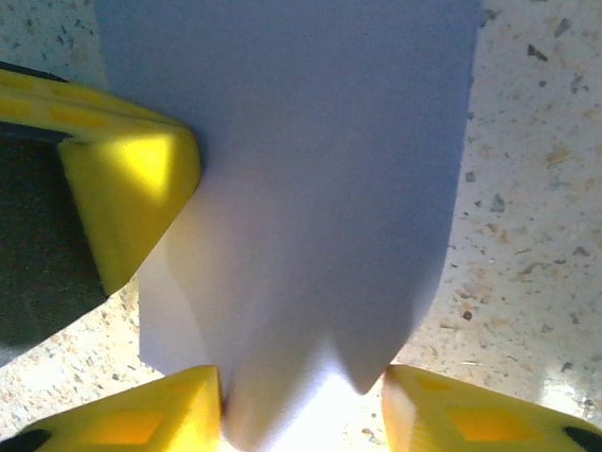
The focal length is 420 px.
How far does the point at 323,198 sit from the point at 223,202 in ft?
0.09

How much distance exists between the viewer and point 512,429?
0.07 m

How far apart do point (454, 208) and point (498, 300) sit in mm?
22

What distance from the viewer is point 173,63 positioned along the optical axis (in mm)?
106

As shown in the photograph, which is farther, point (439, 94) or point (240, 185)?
point (240, 185)

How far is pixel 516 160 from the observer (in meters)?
0.08

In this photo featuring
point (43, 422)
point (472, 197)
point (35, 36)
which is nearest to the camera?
point (43, 422)

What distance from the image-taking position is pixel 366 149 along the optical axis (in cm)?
9.1

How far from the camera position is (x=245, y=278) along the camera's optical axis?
112 millimetres

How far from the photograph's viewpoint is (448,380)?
0.08m

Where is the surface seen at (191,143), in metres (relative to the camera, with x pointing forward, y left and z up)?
(0.101, 0.027, 0.020)

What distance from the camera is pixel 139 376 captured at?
0.14 meters

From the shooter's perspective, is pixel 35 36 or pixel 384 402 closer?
pixel 384 402

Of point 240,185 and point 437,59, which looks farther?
point 240,185

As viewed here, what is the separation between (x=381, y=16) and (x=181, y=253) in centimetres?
7.9

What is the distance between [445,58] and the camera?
0.08 meters

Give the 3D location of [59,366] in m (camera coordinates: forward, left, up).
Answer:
(0.158, 0.094, -0.055)

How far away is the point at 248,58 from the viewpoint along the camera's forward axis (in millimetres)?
97

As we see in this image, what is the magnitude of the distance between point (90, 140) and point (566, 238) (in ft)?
0.30

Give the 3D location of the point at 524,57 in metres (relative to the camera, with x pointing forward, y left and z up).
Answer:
(0.078, -0.042, 0.031)

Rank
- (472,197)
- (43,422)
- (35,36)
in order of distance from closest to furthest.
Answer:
(43,422) < (472,197) < (35,36)

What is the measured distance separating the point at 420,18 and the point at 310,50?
2.3 centimetres

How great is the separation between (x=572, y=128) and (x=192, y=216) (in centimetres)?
9.0
